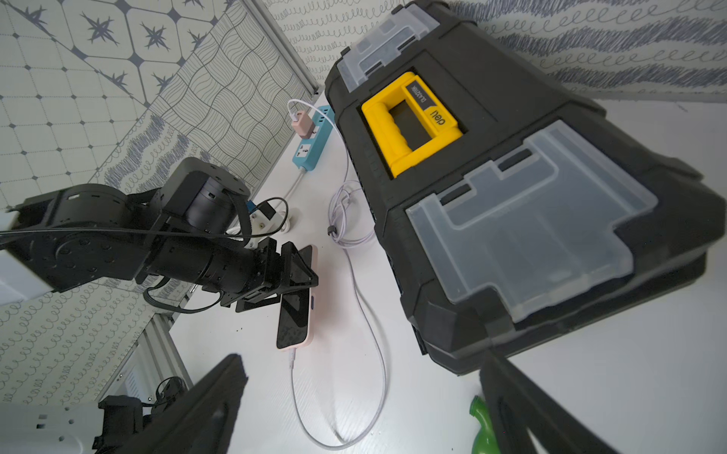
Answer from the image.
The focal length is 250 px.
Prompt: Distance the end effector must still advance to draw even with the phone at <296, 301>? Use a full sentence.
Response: For the fingertips to be even with the phone at <296, 301>, the arm must advance 0.230 meters.

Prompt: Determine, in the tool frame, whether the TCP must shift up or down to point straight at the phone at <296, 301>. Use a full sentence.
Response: For pointing at the phone at <296, 301>, the required vertical shift in the gripper's frame is down.

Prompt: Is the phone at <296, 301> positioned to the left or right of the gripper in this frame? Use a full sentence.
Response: Compared with the jaws, the phone at <296, 301> is off to the left.

